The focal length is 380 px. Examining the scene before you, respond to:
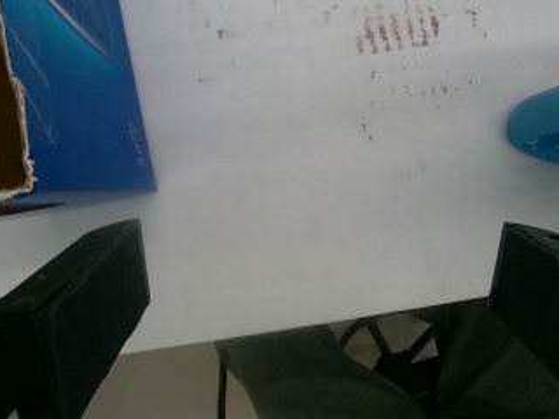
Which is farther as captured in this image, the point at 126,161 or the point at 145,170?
the point at 145,170

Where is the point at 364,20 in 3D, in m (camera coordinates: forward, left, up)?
(0.316, -0.071, 0.159)

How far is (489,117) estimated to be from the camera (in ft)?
1.060

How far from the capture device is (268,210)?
32.4cm

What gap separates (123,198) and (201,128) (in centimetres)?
8.8

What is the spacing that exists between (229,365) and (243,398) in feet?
2.000

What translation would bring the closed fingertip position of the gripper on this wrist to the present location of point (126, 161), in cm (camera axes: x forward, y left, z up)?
(15.0, 11.6, 4.1)

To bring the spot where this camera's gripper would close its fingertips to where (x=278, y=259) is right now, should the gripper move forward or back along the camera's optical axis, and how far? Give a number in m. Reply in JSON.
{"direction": "forward", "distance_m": 0.213}

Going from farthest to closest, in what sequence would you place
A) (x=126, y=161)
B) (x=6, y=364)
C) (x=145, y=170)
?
(x=145, y=170), (x=126, y=161), (x=6, y=364)

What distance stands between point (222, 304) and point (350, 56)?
0.237m

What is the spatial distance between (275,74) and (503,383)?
439 millimetres

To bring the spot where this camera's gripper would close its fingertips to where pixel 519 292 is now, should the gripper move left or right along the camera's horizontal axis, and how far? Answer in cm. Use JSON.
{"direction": "right", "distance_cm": 4.4}

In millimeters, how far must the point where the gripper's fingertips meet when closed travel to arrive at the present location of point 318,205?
213

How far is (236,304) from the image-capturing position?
1.079 feet

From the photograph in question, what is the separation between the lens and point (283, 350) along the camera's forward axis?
474 mm

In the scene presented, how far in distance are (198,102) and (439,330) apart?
433mm

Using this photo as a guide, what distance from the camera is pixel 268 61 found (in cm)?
31.7

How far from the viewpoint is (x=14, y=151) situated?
0.289 metres

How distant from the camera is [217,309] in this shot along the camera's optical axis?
1.078 feet

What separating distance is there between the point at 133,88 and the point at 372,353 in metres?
0.844

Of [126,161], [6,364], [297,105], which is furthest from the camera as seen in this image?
[297,105]

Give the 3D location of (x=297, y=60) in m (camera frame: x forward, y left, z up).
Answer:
(0.317, -0.015, 0.125)

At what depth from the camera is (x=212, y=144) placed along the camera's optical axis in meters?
0.320

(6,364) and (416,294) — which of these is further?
(416,294)

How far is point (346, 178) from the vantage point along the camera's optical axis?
32.4 cm

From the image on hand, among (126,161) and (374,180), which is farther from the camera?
(374,180)

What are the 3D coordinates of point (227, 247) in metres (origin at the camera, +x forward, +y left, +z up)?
(0.325, 0.044, -0.032)
